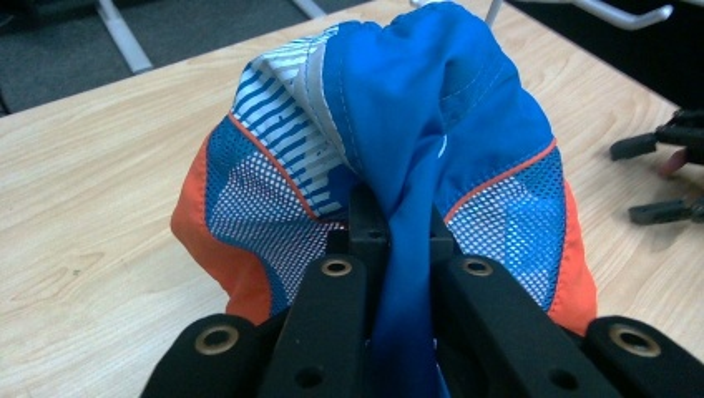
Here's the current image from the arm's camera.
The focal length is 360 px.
> From this vantage point, how far off is the surface at (132, 32)? Use inches. A rough figure will do.
Around 56 in
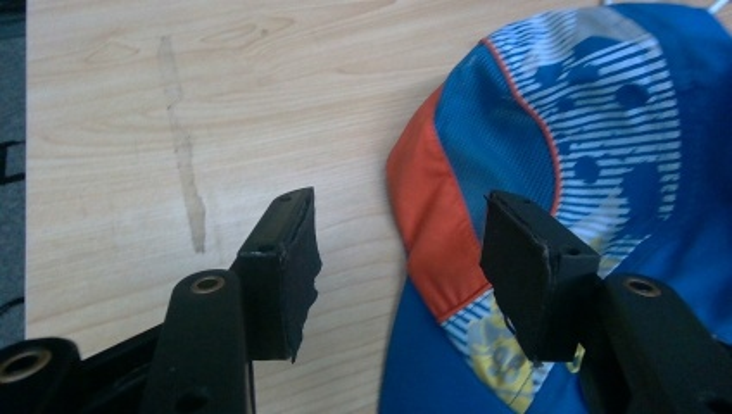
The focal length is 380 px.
> From this vantage point, how far off is the surface at (508, 18)? Use inches. A rough figure will do.
Around 10 in
